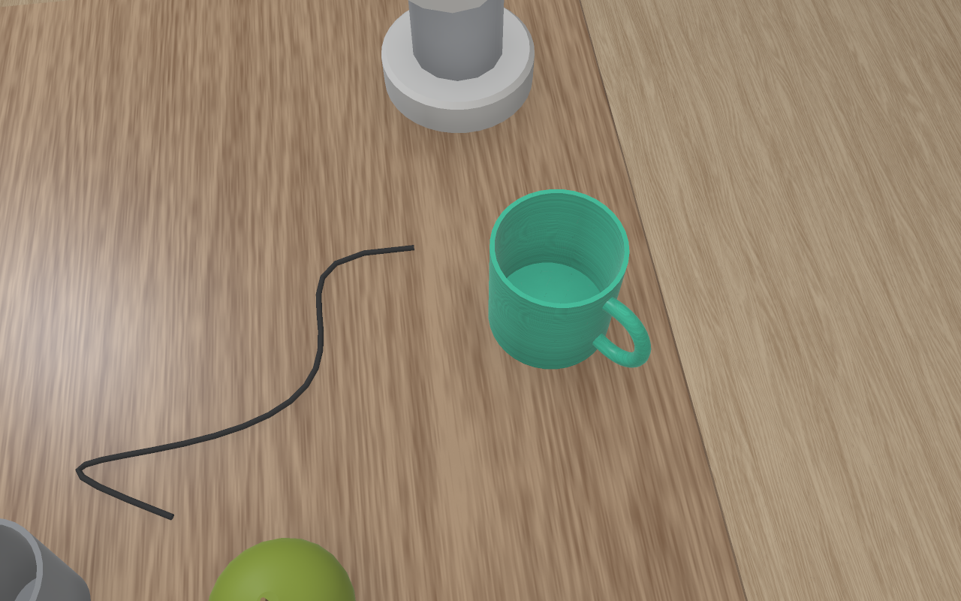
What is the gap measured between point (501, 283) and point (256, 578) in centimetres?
21.0

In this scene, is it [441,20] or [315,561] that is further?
[441,20]

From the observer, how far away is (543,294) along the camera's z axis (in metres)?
0.585

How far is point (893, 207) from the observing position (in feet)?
5.203

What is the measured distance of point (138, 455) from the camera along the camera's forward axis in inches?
20.94

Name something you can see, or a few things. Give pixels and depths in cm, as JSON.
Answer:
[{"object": "mug", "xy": [560, 268], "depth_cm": 59.5}]

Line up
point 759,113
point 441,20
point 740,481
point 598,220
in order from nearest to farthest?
point 598,220 → point 441,20 → point 740,481 → point 759,113

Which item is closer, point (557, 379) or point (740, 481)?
point (557, 379)

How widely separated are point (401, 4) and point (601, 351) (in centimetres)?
37.2

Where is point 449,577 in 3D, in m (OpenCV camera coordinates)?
(-0.019, 0.165, 0.499)

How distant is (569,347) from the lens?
53.5 centimetres

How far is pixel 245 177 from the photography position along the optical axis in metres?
0.638

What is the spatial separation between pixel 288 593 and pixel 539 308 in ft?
0.676

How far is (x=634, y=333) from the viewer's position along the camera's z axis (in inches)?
19.51

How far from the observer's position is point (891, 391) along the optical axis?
1.409 m

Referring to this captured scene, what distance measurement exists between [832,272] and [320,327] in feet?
3.965

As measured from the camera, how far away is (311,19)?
2.351 ft

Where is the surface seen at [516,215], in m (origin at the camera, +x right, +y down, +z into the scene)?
(0.023, -0.054, 0.529)
